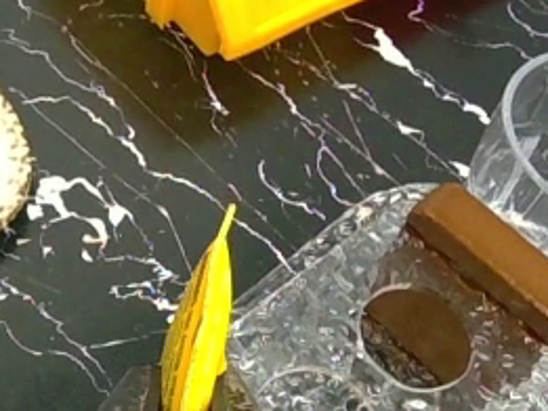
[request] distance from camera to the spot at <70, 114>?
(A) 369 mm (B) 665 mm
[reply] (A) 369 mm
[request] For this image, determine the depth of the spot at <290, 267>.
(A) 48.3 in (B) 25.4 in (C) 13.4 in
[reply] (C) 13.4 in
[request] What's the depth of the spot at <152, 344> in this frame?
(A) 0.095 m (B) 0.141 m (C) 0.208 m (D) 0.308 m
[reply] (D) 0.308 m
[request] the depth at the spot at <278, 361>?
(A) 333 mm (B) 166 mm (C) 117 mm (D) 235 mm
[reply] (D) 235 mm
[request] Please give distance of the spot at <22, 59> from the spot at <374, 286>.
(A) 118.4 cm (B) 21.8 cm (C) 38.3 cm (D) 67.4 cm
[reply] (B) 21.8 cm
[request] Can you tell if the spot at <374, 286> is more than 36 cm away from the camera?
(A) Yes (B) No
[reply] (B) No
